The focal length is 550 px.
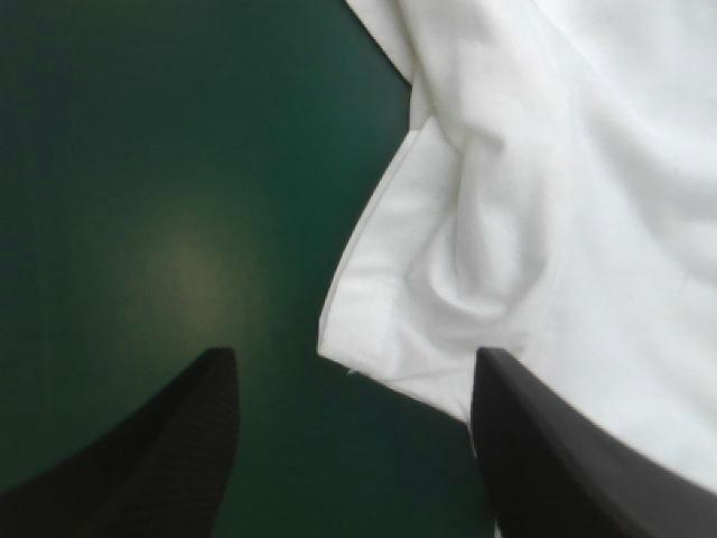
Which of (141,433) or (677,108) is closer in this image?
(141,433)

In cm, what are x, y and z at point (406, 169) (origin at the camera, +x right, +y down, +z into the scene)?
(1.9, -2.7, 20.4)

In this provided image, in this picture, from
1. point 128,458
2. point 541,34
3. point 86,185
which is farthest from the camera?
point 86,185

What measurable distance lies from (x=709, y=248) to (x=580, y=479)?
0.163m

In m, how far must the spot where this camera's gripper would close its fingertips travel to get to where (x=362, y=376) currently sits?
0.099

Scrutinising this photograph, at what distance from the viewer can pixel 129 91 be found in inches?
8.39

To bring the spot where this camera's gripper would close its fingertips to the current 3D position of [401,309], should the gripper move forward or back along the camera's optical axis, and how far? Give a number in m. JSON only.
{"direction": "forward", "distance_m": 0.089}

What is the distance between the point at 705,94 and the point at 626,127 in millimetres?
30

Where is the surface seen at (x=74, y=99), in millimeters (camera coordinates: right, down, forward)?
(-108, -55, 216)

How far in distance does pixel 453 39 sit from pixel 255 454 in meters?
0.176

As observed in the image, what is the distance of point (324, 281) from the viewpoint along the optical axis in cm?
21.4

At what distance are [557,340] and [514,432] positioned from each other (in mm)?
110

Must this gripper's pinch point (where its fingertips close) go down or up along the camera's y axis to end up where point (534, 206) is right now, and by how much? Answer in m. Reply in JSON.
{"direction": "up", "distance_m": 0.043}

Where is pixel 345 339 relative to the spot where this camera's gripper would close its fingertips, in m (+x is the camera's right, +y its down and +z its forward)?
(-0.005, 0.005, 0.088)

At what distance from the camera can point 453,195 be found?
0.204 metres

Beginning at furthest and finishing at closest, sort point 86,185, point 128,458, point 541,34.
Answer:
point 86,185, point 541,34, point 128,458

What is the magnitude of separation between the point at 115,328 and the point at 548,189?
0.567ft

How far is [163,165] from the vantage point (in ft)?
0.706

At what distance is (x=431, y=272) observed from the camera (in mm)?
200

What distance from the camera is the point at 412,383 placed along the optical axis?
20.9 centimetres

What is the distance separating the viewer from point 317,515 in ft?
0.741

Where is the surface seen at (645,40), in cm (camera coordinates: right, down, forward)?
(10.0, -6.9, 19.2)

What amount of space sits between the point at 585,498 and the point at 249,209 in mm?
167

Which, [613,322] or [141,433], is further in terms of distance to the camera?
[613,322]

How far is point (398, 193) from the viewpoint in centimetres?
20.6

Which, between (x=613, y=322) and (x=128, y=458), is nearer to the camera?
(x=128, y=458)

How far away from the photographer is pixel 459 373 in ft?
0.687
